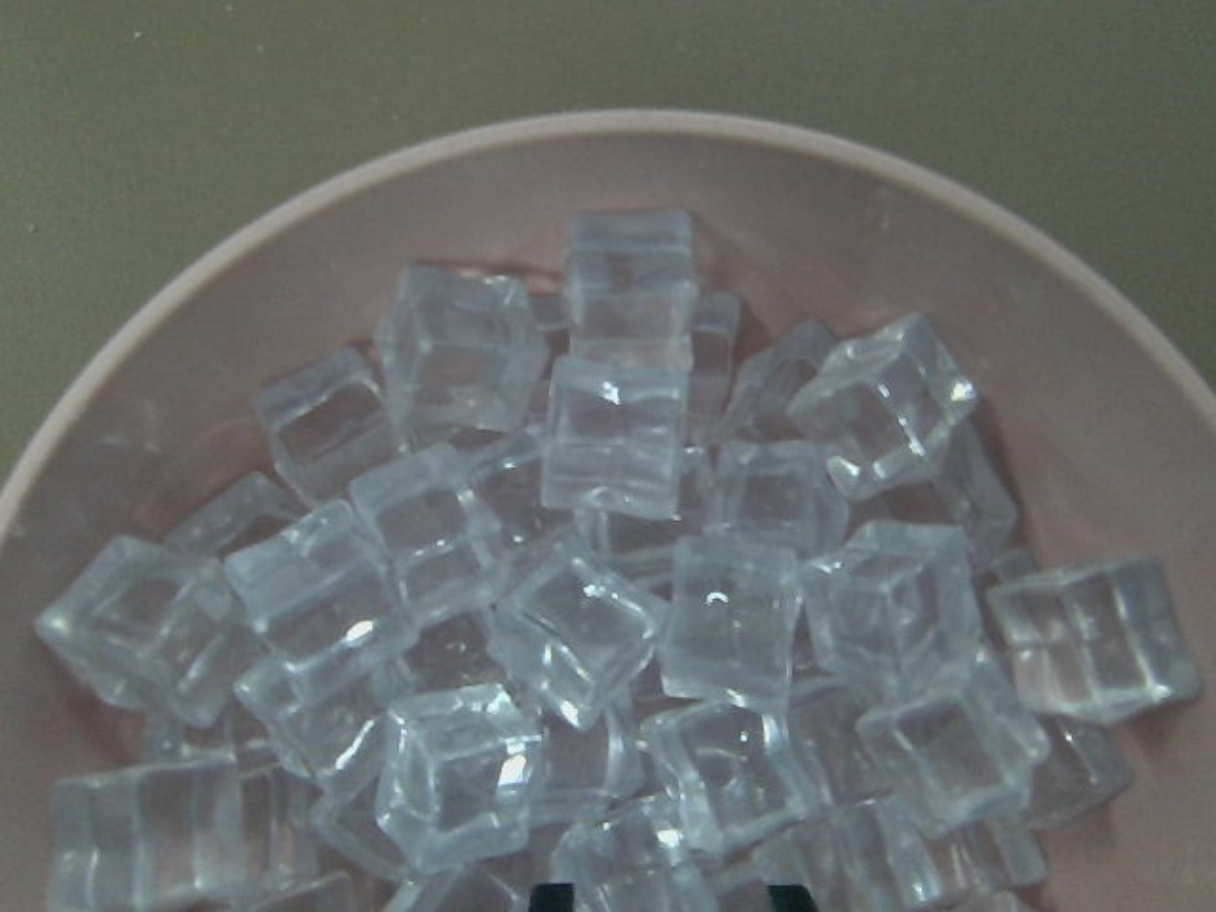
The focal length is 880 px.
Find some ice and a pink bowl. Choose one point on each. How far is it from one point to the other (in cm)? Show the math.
Ice: pixel (1095, 646), depth ≈ 15.0 cm
Pink bowl: pixel (829, 228), depth ≈ 14.7 cm
Difference across the image ≈ 8.4 cm
Depth difference = 15.0 − 14.7 = 0.3 cm
Distance = √(difference across the image² + depth difference²) = √(8.4² + 0.3²) = 8.4 cm
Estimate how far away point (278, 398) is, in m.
0.16
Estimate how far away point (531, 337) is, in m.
0.16
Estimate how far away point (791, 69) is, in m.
0.23
